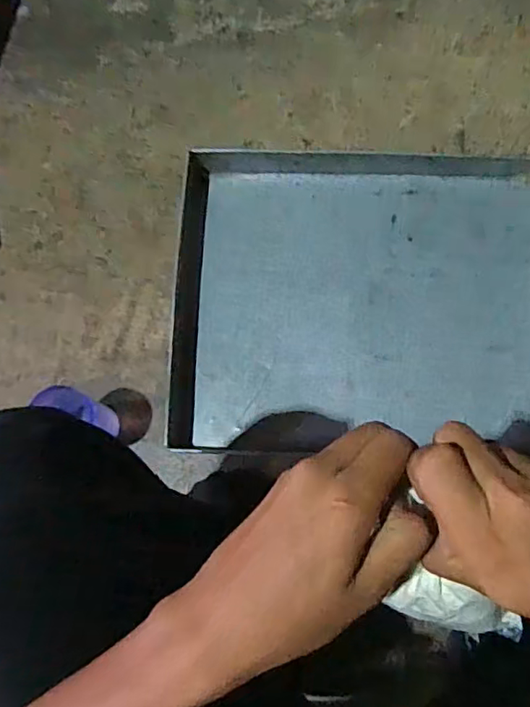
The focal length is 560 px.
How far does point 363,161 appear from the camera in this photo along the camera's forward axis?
829 millimetres

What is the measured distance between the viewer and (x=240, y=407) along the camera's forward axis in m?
0.766

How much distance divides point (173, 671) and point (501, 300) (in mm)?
658

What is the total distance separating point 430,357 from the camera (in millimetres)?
748

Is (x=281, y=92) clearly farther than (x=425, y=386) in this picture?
Yes

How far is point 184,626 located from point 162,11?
937 mm

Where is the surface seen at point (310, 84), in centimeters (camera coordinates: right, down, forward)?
(7.9, -39.8, 88.1)

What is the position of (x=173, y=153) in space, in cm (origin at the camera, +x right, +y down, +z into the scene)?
(-12.2, -28.5, 88.2)

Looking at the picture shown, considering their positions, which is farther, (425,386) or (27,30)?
(27,30)

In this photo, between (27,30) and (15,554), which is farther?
(27,30)

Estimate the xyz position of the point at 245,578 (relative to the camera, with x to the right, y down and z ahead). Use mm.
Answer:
(-7, 102, 248)

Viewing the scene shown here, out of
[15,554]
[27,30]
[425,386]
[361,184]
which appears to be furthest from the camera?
[27,30]

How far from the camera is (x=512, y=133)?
81.6 cm

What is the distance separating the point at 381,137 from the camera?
0.844m

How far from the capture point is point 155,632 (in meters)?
0.261

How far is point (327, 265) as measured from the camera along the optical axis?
0.795 m

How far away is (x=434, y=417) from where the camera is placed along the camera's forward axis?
0.724 meters

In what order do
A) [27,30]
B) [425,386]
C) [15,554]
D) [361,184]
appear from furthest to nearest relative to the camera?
[27,30]
[361,184]
[425,386]
[15,554]

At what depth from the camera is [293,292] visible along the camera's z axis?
2.614 feet

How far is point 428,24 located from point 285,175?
33.2cm

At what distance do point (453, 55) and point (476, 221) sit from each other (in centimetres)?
27.4

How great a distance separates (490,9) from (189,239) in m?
0.579

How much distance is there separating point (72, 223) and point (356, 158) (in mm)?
420
